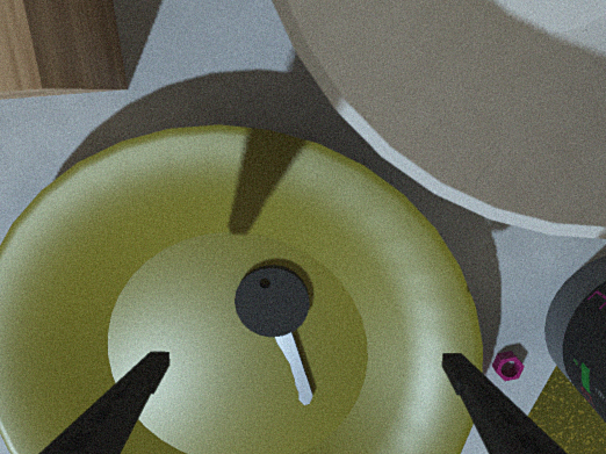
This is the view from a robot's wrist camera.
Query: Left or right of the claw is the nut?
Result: Right.
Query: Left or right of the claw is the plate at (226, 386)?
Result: Left.
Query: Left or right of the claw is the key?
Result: Left.
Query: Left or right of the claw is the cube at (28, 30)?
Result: Left.
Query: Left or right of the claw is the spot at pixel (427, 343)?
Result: Right.
